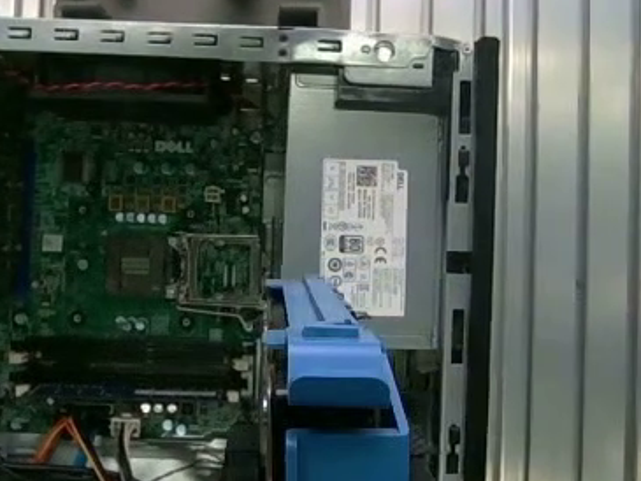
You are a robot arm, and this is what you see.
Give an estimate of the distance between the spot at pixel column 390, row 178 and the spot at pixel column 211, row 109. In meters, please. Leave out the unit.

0.116

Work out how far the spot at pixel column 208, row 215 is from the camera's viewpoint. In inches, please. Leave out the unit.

18.9

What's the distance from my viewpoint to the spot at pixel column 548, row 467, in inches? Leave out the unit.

21.1

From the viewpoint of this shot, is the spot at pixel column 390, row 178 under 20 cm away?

nope

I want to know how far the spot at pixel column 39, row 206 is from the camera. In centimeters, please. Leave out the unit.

47.0

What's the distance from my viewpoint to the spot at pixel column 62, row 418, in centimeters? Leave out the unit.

45.0

